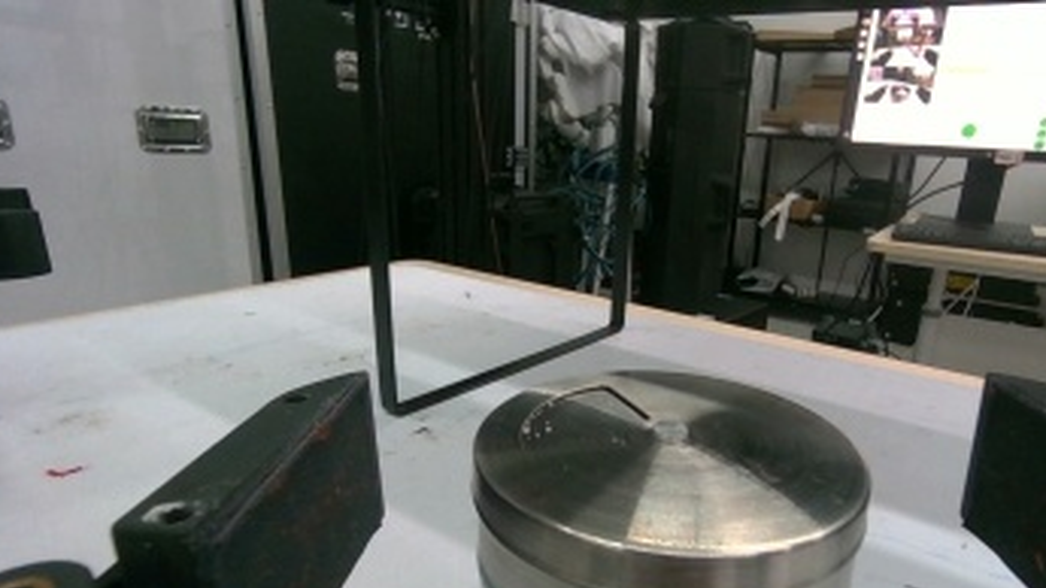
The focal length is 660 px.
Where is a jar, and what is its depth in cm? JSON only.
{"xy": [665, 531], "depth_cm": 6.5}
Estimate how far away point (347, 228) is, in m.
1.971
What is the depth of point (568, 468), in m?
0.076
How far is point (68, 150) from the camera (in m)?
1.458
